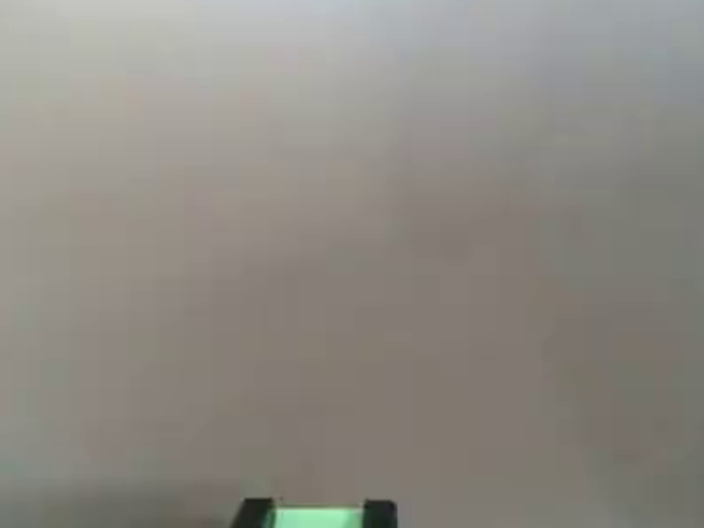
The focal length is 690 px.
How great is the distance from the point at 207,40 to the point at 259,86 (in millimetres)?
22

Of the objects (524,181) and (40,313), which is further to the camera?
(40,313)

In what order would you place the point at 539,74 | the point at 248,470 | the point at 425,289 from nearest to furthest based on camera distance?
the point at 539,74 → the point at 425,289 → the point at 248,470

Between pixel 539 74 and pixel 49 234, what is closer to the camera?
pixel 539 74

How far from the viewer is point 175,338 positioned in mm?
237

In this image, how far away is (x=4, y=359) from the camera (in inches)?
9.93

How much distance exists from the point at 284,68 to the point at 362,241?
5.8 centimetres

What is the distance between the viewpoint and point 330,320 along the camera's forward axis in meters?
0.224

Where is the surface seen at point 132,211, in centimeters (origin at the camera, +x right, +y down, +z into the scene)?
(-7.3, -1.7, 23.3)

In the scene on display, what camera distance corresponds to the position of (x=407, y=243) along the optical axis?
0.213m

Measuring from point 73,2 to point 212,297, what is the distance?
0.105 m

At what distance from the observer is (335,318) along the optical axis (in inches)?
8.78

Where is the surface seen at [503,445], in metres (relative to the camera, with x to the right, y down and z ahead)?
(0.048, 0.057, 0.215)

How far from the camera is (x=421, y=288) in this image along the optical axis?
215mm

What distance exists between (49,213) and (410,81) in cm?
13.1

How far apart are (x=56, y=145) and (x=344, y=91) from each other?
0.332 feet

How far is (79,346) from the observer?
24.5 cm

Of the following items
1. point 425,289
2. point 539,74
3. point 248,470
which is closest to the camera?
point 539,74

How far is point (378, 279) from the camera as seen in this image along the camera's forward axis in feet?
0.714

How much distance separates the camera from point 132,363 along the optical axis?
24.1 cm

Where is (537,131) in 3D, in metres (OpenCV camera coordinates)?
(0.052, -0.037, 0.197)

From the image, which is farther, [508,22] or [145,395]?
[145,395]

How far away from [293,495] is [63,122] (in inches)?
5.86
